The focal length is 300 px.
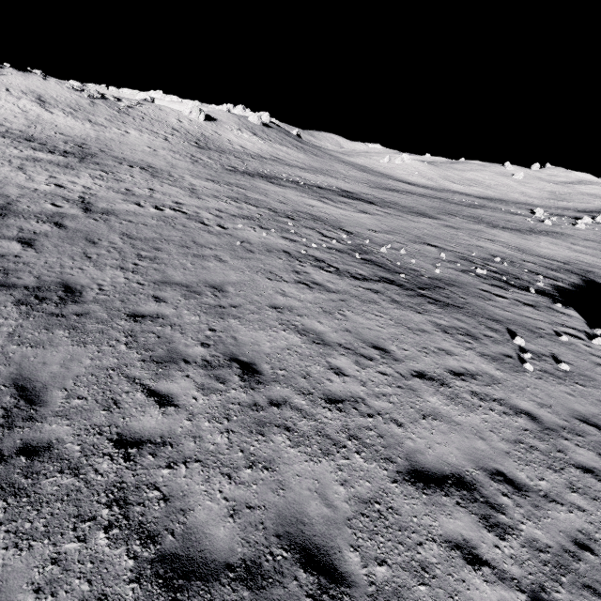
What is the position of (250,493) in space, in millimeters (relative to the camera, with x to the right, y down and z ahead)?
(-803, 3083, 4801)

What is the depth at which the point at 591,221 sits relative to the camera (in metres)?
56.0

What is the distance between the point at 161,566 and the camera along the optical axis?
3811 millimetres

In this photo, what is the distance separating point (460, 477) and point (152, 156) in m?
36.4

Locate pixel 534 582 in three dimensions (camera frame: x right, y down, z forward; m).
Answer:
(3.49, 4.20, 4.47)

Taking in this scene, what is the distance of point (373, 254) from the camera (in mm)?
17188

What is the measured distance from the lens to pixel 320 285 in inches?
482

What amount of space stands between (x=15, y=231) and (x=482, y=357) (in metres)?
17.4

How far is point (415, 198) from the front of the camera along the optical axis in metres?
44.8

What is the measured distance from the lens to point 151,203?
17.7 m

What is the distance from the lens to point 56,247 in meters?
11.0

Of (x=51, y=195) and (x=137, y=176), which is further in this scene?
(x=137, y=176)

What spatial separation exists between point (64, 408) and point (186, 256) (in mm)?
7830

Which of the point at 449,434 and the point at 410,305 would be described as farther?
the point at 410,305

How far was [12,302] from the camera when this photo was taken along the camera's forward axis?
7844 mm

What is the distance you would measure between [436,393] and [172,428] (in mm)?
6281

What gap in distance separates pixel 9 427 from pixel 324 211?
2313cm

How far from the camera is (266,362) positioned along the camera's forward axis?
25.0 feet

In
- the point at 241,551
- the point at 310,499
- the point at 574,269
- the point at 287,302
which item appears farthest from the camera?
the point at 574,269

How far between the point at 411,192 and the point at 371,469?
53.8m

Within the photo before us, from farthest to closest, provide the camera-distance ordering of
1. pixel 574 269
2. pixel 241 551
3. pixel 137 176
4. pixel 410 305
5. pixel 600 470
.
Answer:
pixel 574 269 → pixel 137 176 → pixel 410 305 → pixel 600 470 → pixel 241 551

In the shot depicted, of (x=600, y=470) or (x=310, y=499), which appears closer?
(x=310, y=499)

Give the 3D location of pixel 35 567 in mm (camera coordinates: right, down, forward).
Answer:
(-3152, 3174, 3570)
